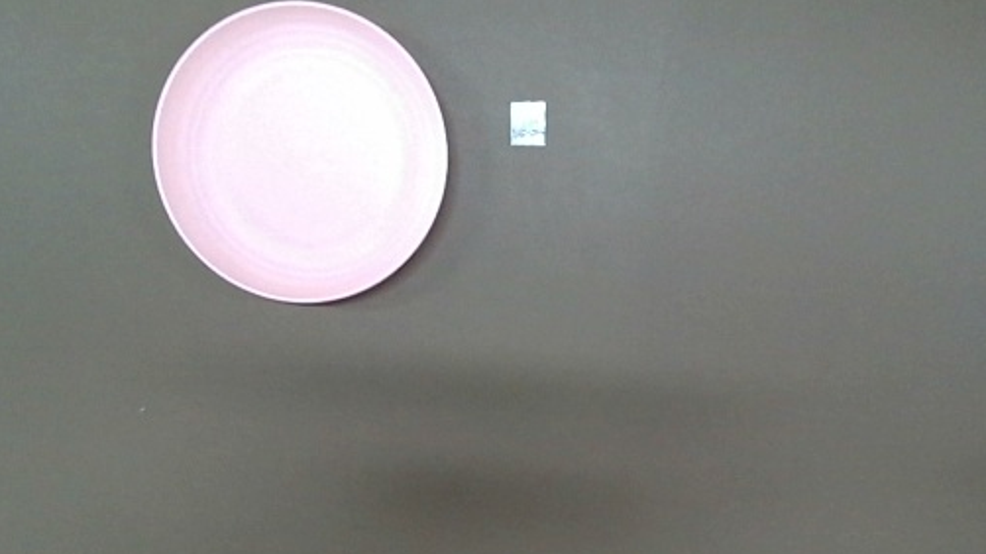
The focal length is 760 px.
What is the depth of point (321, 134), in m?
0.526
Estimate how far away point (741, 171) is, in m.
0.534
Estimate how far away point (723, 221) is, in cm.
53.9
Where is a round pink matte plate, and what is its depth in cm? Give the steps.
Position in the image: (299, 132)
Endpoints: (192, 44), (406, 258)
Span in pixels = sqrt((406 - 192)**2 + (258 - 44)**2) = 303 px
Real span ~ 19.8 cm
Distance = focal length * real span / span in pixels = 760 * 19.8 / 303 = 49.7 cm
